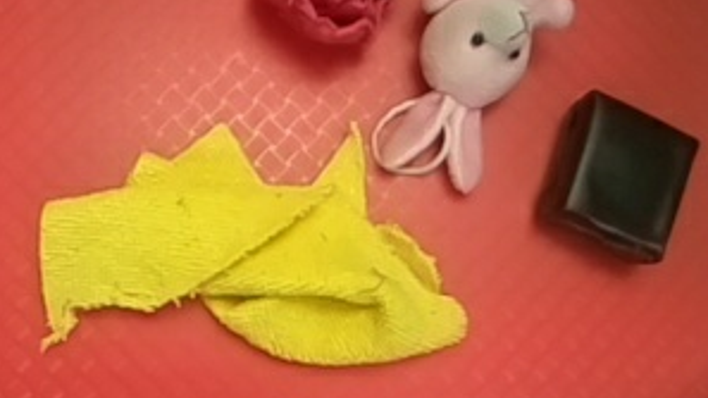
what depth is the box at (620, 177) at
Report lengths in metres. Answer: 0.264 m
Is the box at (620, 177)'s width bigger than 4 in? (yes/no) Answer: No
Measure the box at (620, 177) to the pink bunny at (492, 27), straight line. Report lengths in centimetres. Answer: 6.7 cm
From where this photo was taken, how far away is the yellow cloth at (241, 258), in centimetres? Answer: 27.0 cm
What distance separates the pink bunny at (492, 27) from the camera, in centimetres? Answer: 25.4 cm
